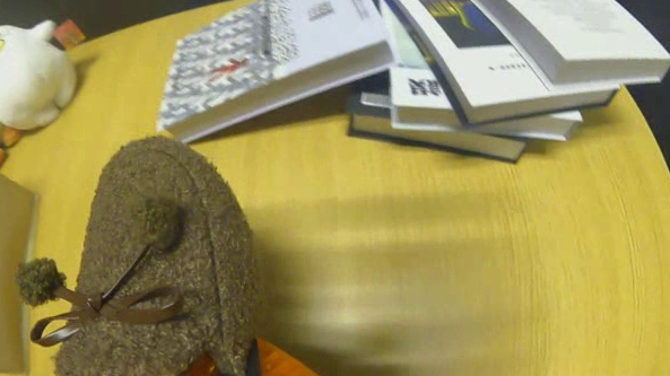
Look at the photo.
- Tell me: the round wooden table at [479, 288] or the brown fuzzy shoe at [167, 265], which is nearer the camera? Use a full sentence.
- Of the round wooden table at [479, 288] and the brown fuzzy shoe at [167, 265], the camera is closer to the brown fuzzy shoe.
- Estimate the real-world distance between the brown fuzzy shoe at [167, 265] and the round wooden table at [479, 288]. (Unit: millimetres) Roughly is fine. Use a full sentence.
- From the brown fuzzy shoe at [167, 265] to the round wooden table at [479, 288] it is 253 millimetres.
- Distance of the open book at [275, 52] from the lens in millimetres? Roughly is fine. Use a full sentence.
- The distance between the lens and the open book at [275, 52] is 323 millimetres.
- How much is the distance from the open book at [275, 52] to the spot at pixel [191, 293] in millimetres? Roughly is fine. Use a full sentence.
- The Euclidean distance from the open book at [275, 52] to the spot at pixel [191, 293] measures 275 millimetres.
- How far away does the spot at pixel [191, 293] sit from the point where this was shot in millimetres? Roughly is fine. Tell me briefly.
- The spot at pixel [191, 293] sits 125 millimetres from the camera.
